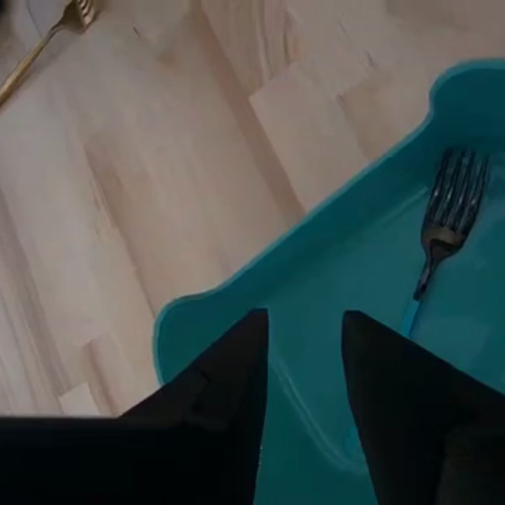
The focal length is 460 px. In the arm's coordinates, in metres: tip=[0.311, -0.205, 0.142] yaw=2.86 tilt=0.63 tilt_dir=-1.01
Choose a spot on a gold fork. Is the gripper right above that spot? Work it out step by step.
Gold fork: pixel (25, 66)
Spot straight below the gripper: (425, 307)
Gap right in the image ~ -0.316 m
Gap up in the image ~ 0.198 m
Image right, in the arm's axes = (cos(yaw), sin(yaw)) = (cos(2.86), sin(2.86)) = (-0.961, 0.278)
Image up, in the arm's axes = (-sin(yaw), cos(yaw)) = (-0.278, -0.961)
Move = gap right * image right + gap up * image up = -0.316 * (-0.961, 0.278) + 0.198 * (-0.278, -0.961) = (0.249, -0.278) m
Goal = tip + move = (0.311, -0.205) + (0.249, -0.278) = (0.560, -0.483) m
Length of the move = sqrt(0.249**2 + (-0.278)**2) = 0.373 m
Lined up (within 0.02 m)? 0.373 >= 0.02, so no
